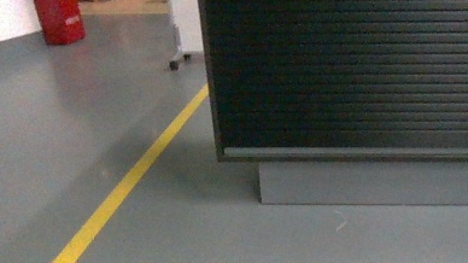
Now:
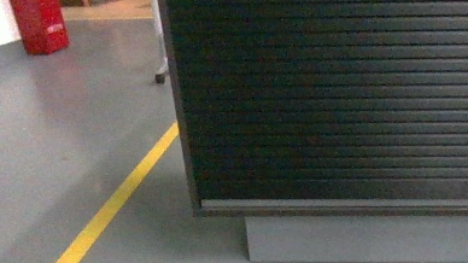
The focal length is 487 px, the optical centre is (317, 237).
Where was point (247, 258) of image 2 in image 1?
[259, 201]
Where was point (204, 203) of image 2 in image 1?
[226, 150]
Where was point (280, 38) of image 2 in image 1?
[293, 14]
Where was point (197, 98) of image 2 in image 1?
[226, 62]
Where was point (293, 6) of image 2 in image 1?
out of view
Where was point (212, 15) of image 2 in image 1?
out of view
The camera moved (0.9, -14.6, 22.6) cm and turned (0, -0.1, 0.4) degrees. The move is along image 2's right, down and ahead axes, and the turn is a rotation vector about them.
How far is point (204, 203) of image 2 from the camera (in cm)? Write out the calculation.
In image 1: (226, 150)
Lens distortion: small
Without the rotation = (226, 150) rotated by (0, 0.1, -0.4) degrees = (226, 151)
Parallax in y = 151 − 203 = -52 px
Pixels from centre = 151 − 237 = -86 px
Depth = (focal length × move down − pixels from centre × move ahead) ÷ parallax = (487 × (-14.6) − (-86) × 22.6) ÷ (-52) = (-7110.2 − (-1943.6)) ÷ (-52) = -5166.6 ÷ (-52) = 99.4 cm
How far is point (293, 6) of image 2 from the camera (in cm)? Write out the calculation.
In image 1: out of view, so can't triangulate
Depth ≈ 80.3 cm
